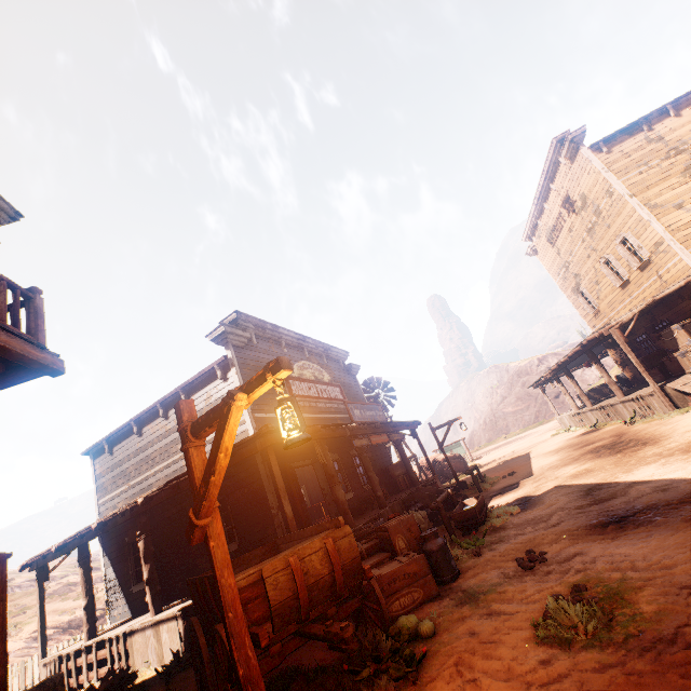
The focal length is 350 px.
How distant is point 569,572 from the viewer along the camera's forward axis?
14.1 ft

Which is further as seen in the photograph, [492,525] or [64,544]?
[64,544]

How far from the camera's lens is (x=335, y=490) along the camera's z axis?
9.38 metres

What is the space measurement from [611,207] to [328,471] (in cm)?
1713

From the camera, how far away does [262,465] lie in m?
10.1

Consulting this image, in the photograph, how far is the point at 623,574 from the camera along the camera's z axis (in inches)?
148

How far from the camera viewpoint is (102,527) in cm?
940

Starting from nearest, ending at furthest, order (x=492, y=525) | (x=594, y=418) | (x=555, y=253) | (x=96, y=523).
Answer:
(x=492, y=525) < (x=96, y=523) < (x=594, y=418) < (x=555, y=253)

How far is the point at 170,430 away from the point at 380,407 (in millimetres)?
8240

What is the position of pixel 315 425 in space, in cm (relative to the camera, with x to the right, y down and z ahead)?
(-78, 210, 903)

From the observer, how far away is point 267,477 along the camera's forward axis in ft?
32.6

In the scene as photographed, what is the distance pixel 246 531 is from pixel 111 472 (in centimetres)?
688

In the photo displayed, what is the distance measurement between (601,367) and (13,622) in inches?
1658

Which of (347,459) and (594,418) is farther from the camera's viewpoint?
(594,418)

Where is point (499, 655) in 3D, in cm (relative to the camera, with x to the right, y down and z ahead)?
(148, 298, 332)

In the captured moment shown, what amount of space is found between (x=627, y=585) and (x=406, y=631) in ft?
7.69

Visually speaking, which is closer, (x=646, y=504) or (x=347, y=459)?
(x=646, y=504)

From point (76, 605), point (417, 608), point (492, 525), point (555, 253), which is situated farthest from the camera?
point (76, 605)

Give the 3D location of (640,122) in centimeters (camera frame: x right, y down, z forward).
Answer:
(1289, -974, 1509)

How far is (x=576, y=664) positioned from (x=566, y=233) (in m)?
22.4

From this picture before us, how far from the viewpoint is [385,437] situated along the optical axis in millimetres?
13875

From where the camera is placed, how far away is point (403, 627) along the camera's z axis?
3820 mm

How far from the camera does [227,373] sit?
11.4 meters
